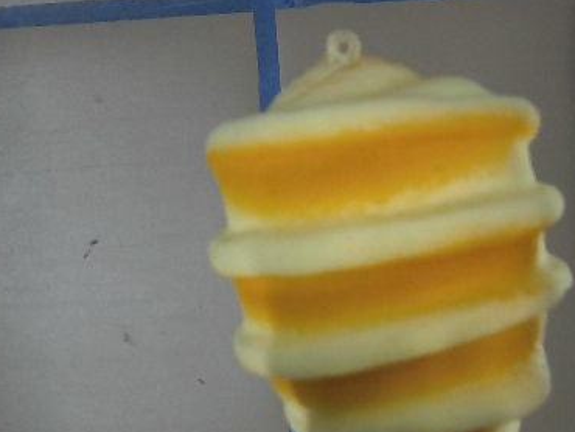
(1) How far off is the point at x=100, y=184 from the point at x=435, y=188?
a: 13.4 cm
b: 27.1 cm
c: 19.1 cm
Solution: b
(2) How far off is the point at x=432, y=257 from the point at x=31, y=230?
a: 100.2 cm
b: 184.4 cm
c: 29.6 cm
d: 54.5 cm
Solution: c
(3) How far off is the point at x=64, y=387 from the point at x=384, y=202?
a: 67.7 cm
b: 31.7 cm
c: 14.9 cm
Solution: b
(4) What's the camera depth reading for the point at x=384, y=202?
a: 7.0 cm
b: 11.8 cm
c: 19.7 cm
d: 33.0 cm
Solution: b
